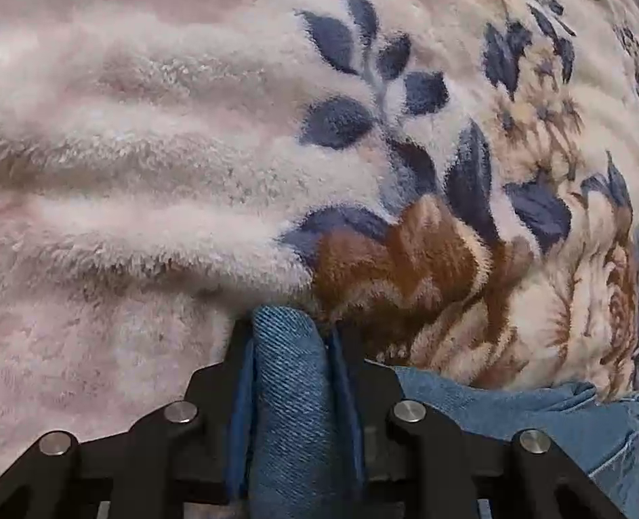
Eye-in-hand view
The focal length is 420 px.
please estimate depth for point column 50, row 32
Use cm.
9.3 cm
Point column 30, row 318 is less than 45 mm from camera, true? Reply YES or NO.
NO
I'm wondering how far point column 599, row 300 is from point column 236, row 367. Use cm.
23.1 cm
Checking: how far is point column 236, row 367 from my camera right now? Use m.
0.095 m
